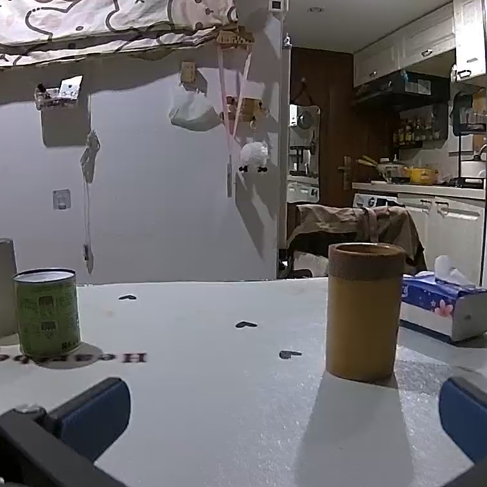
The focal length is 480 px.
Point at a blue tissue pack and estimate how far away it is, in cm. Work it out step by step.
Position in the image: (448, 309)
Opposite edges: (437, 335), (453, 283)
Size in pixels = √((453 - 437)² + (335 - 283)²) = 54 px
True size ≈ 6.4 cm
Distance from the camera = focal length × true size / size in pixels = 480 × 6.4 / 54 = 56.9 cm
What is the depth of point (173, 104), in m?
1.338
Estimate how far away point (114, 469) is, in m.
0.279
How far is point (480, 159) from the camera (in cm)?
223.1
